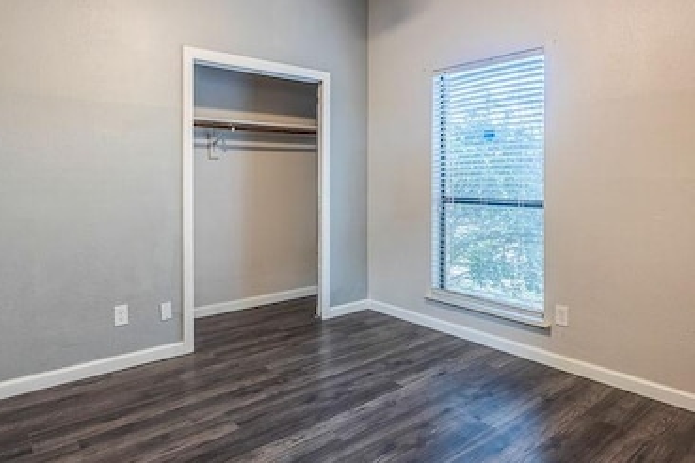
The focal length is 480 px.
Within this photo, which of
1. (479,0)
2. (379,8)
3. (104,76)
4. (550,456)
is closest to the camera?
(550,456)

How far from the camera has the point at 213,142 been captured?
4.01m

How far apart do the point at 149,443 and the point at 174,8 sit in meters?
2.49

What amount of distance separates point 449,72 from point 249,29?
58.7 inches

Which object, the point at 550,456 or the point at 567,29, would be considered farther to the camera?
the point at 567,29

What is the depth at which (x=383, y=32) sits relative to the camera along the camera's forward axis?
12.8 ft

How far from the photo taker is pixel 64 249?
2673mm

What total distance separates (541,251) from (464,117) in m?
1.07

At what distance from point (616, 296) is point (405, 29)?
7.85 ft

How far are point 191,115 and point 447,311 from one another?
2.31 m

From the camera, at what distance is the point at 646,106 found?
8.54ft

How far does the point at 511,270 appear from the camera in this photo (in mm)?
3349

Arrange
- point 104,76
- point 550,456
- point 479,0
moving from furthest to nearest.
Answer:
point 479,0 → point 104,76 → point 550,456

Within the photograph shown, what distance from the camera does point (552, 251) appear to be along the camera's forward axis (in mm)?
3074

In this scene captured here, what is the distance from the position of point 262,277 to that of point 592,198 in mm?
2761

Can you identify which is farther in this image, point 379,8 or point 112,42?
point 379,8

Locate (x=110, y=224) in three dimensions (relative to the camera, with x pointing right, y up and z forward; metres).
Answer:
(-1.43, 0.05, 2.83)

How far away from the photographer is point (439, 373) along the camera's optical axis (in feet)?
9.85

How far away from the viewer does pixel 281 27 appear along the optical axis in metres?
3.46

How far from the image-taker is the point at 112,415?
2442 millimetres

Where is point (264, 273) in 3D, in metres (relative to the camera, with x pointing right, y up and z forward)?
(-0.77, -0.36, 4.45)

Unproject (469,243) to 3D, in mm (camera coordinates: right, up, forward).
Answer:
(870, -60, 3588)

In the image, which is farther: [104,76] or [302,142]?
[302,142]
